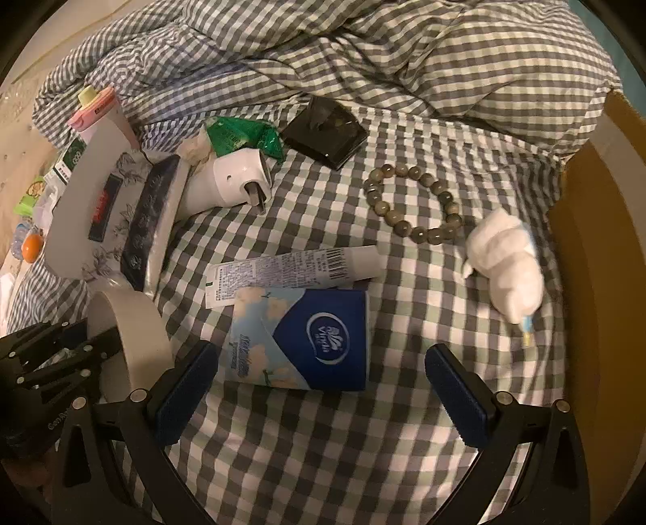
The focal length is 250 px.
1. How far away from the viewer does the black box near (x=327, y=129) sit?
7.2 in
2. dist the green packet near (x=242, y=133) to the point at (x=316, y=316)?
6.6 in
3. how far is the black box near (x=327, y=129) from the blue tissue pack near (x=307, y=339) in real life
6.5 in
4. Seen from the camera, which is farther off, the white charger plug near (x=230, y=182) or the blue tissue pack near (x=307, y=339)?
the white charger plug
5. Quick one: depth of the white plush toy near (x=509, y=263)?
4.3 in
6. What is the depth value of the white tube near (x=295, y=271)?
5.9 in
